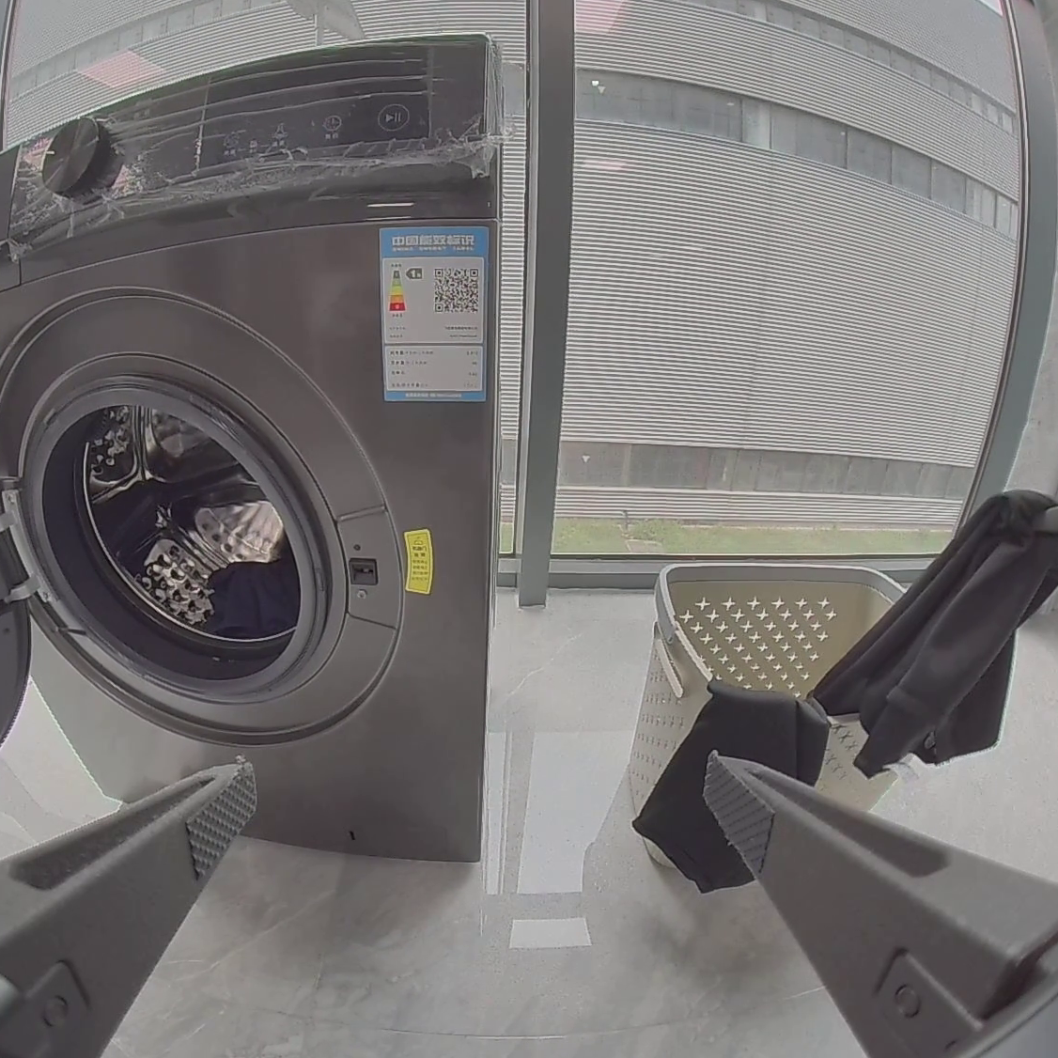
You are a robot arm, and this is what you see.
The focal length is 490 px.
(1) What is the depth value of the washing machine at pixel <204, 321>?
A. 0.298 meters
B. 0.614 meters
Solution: A
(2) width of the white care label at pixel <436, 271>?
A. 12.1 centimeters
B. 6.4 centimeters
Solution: B
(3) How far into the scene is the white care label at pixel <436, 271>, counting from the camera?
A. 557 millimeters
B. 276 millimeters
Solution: B
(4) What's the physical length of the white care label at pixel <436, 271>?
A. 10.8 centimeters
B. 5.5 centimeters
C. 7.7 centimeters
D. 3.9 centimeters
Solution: A
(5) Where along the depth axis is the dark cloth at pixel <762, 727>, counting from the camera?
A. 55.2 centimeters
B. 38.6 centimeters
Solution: B
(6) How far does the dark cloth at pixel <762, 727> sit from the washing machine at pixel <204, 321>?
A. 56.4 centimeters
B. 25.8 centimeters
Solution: A
